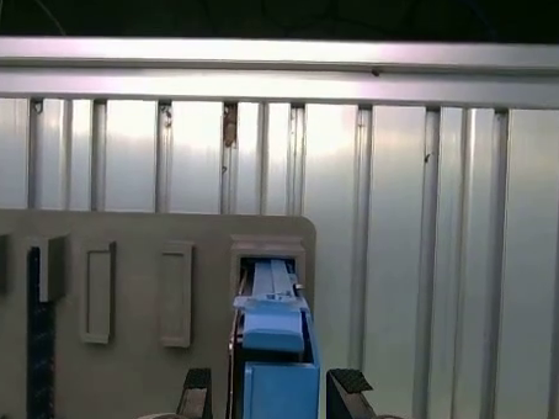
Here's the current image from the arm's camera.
- What is the distance between the camera and the blue block at pixel (277,399) (metres)?
- Maybe 0.136 meters.
- Please tell me whether point (451,22) or point (435,190) is farther from the camera.
- The farther one is point (451,22).
- Kindly provide the distance between the blue block at pixel (277,399) and point (435,190). (in metres)
- My estimate is 0.197 meters.
- Check whether the distance from the camera to point (156,199) exceeds 0.1 meters.
- yes
